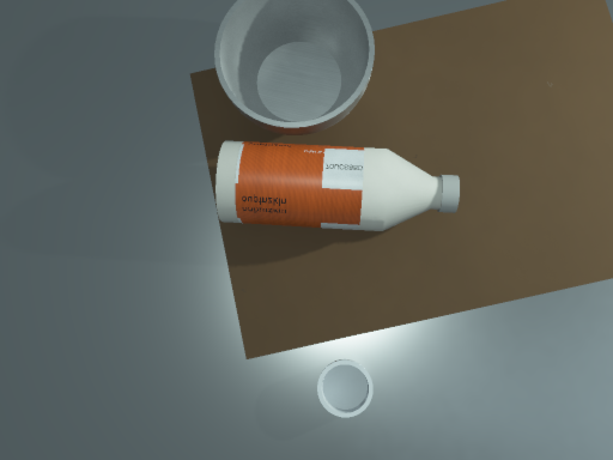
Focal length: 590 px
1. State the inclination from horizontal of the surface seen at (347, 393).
0°
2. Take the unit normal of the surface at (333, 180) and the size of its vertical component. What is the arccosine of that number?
3°
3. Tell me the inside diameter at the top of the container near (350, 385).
37 mm
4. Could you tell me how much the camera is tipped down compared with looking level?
81°
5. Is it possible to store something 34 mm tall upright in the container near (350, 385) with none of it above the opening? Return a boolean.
false
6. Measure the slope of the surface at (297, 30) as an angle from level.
54°
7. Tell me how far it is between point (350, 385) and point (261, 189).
174 mm
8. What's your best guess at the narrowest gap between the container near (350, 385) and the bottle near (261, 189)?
104 mm
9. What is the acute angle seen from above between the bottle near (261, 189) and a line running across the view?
4°
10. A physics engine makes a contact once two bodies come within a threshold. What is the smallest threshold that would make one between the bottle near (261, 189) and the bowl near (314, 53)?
7 mm
